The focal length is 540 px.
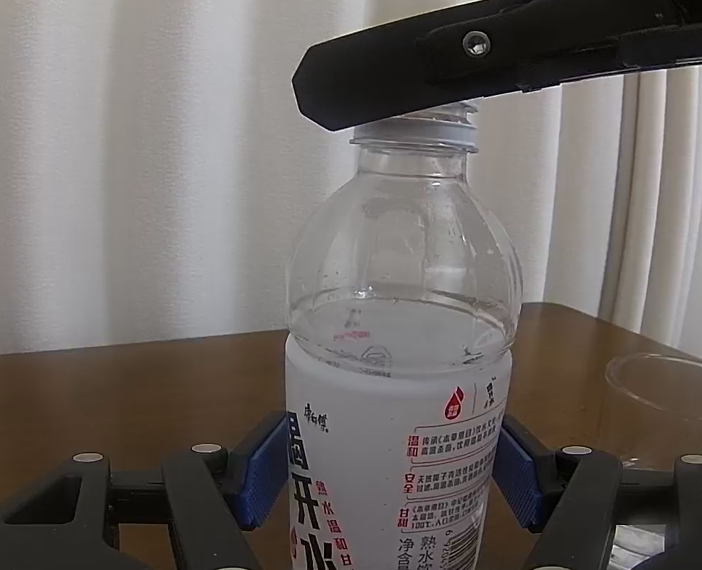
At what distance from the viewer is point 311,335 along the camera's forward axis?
0.123m

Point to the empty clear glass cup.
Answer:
[684,401]

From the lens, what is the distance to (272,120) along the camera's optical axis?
0.493 m

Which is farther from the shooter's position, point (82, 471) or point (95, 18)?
point (95, 18)

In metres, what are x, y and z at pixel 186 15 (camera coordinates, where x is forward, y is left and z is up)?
(0.410, 0.145, 0.231)

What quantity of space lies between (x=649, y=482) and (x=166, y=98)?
451mm

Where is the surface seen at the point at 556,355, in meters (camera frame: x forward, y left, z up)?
(0.455, -0.182, -0.062)

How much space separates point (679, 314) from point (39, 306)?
2.770ft

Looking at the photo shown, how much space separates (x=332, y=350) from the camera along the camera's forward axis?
11.9 cm

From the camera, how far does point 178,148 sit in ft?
1.441

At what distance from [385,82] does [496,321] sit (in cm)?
5.8

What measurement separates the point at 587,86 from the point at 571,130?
2.63 inches

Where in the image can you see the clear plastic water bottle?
(398, 343)

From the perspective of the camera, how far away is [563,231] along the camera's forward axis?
2.174 feet

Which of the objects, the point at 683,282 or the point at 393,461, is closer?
the point at 393,461

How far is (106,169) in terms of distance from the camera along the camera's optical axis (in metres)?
0.442

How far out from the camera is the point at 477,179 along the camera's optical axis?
1.953ft

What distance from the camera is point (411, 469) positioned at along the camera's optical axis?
122 mm

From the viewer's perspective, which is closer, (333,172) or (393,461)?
(393,461)
